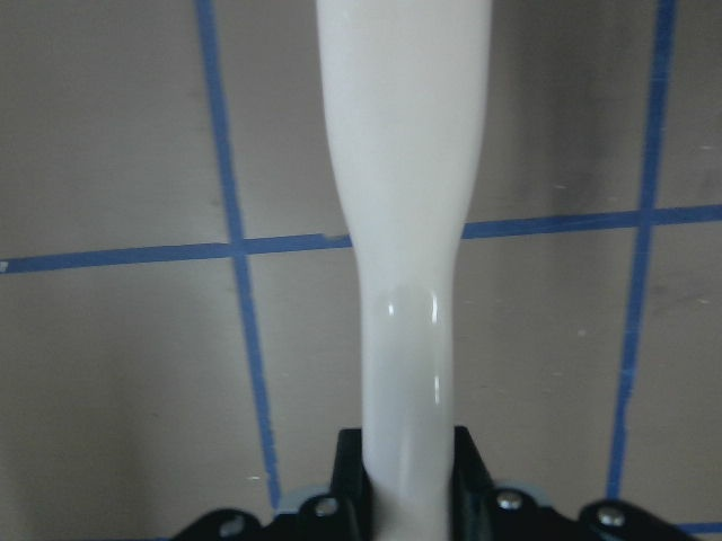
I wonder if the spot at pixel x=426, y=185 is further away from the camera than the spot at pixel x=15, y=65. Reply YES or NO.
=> NO
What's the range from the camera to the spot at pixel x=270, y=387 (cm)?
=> 35.9
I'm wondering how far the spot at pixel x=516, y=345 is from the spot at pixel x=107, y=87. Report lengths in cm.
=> 29.0
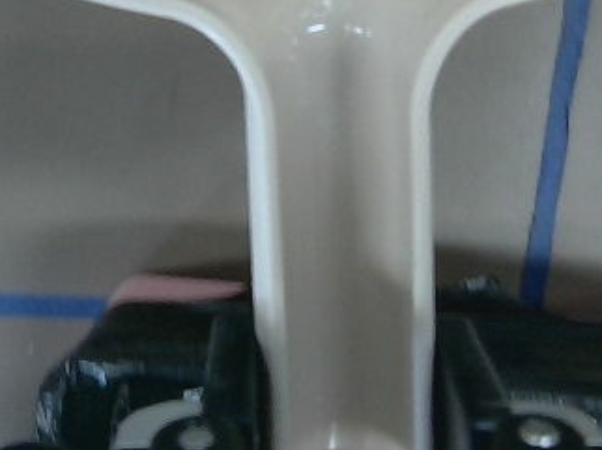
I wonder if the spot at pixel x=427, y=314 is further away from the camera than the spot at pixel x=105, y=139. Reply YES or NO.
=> NO
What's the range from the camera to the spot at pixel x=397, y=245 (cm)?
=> 15.0
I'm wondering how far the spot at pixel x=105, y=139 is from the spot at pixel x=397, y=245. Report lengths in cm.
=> 20.4
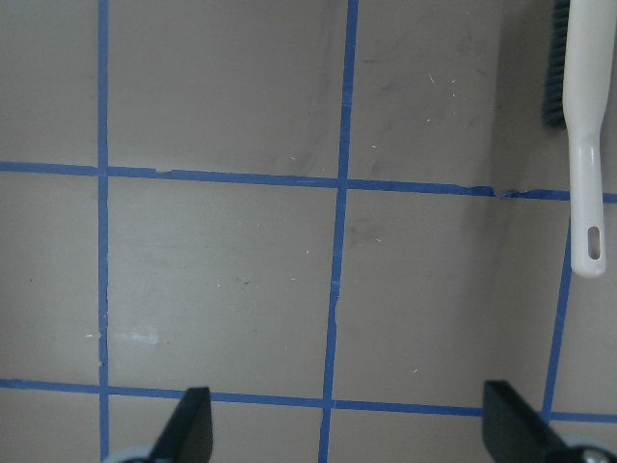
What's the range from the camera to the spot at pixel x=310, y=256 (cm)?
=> 46.4
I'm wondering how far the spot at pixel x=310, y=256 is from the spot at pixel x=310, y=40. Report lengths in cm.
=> 21.3
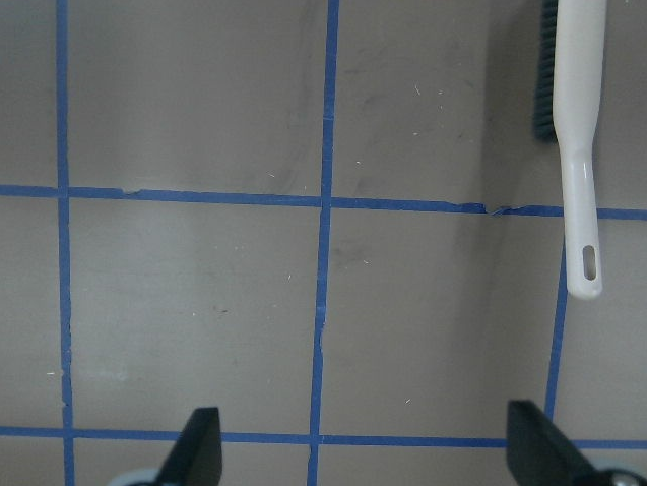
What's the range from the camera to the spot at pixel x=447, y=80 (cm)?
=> 43.4
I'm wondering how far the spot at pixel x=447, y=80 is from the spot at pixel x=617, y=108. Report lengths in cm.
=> 16.4
